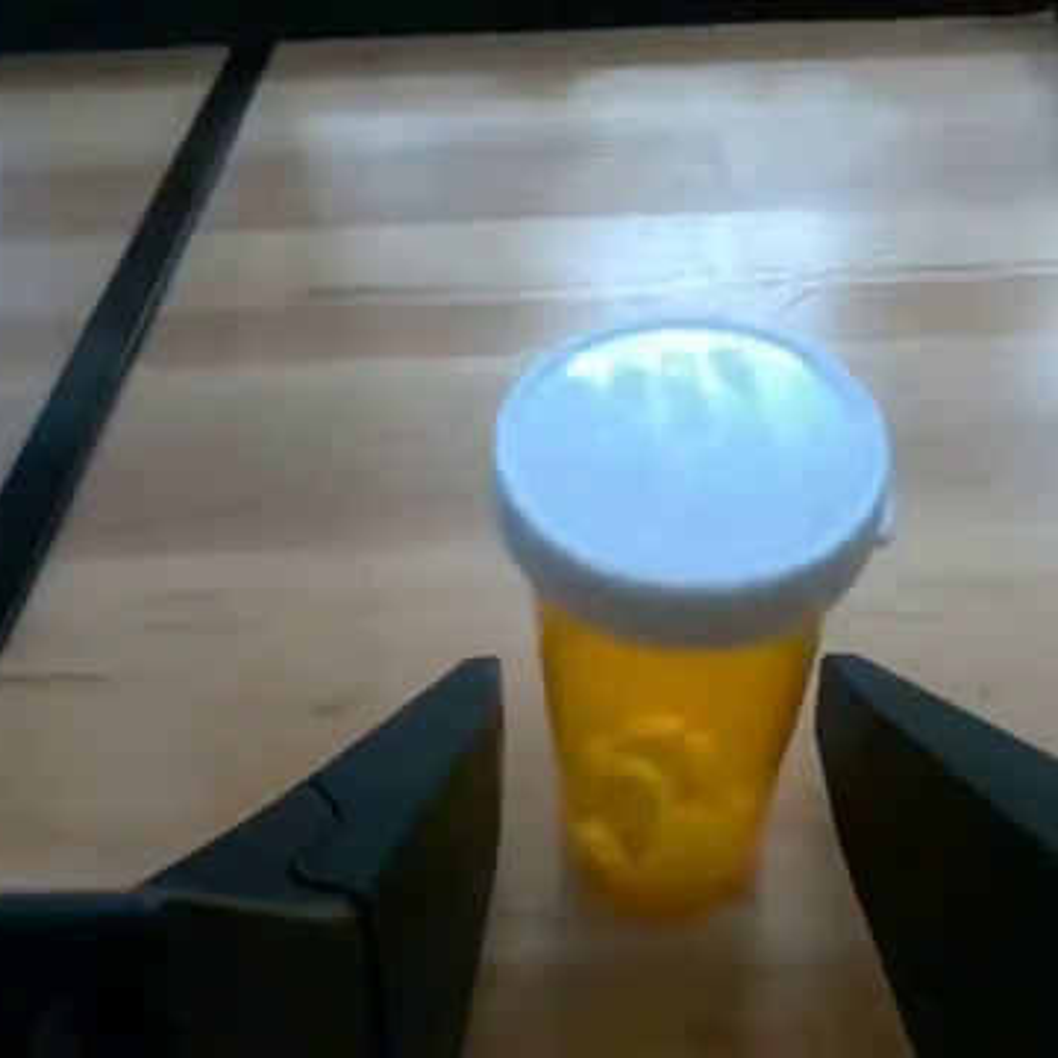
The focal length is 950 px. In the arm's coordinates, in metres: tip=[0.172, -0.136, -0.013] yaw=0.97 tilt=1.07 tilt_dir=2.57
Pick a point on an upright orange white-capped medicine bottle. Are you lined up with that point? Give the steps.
Upright orange white-capped medicine bottle: pixel (686, 601)
Where the gripper would land if lowered straight down: (676, 691)
Error right in the image ≈ -0.001 m
Error up in the image ≈ -0.020 m (as if seen from straight overhead; perspective puts the point's pixel above the landing spot)
Image right, in the arm's axes = (cos(yaw), sin(yaw)) = (cos(0.97), sin(0.97)) = (0.565, 0.825)
Image up, in the arm's axes = (-sin(yaw), cos(yaw)) = (-0.825, 0.565)
Move = error right × image right + error up × image up = -0.001 × (0.565, 0.825) + (-0.020) × (-0.825, 0.565) = (0.016, -0.012) m
Goal = tip + move = (0.172, -0.136) + (0.016, -0.012) = (0.188, -0.148) m
Length of the move = √(0.016² + (-0.012)²) = 0.02000 m
Lined up (within 0.02 m)? 0.02000 ≥ 0.02, so no
